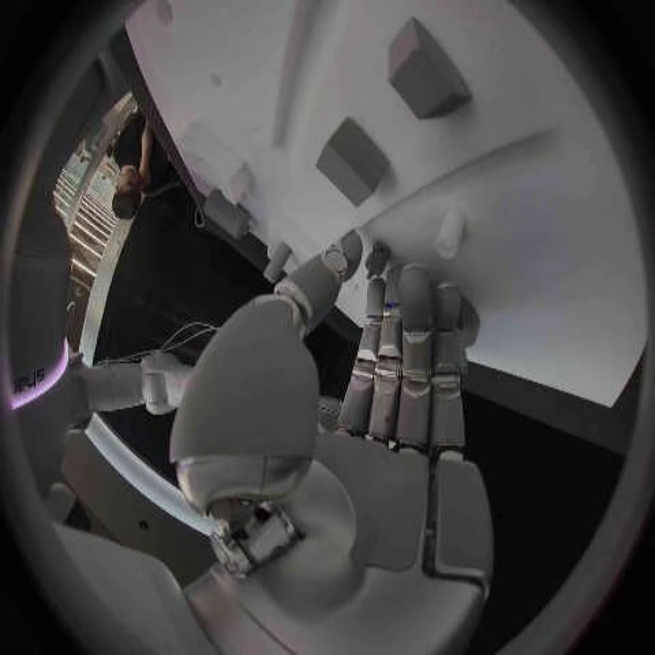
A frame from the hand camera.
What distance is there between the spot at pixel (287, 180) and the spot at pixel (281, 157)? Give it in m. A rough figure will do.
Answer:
Around 0.02 meters, point to point.
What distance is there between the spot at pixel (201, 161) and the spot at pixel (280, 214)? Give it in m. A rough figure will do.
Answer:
Around 0.09 meters, point to point.
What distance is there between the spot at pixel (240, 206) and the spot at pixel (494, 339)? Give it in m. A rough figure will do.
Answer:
Around 0.28 meters, point to point.
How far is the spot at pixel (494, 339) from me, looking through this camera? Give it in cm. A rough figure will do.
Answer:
I'd say 11 centimeters.
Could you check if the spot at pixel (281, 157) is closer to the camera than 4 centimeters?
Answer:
no
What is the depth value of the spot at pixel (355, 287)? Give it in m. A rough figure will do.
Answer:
The depth is 0.20 meters.
